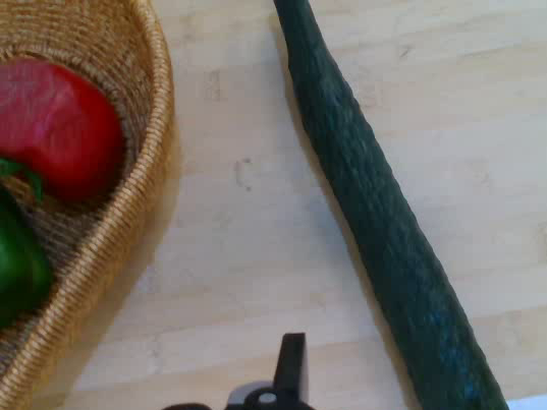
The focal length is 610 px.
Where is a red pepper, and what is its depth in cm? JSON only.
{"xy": [59, 126], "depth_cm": 33.2}
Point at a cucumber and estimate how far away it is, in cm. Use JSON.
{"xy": [455, 386], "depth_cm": 30.0}
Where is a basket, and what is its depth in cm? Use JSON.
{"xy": [109, 41], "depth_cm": 40.0}
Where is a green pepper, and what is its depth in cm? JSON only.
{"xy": [25, 270], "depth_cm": 33.3}
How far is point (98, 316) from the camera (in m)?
0.36
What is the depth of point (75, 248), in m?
0.37
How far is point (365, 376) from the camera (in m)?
0.34
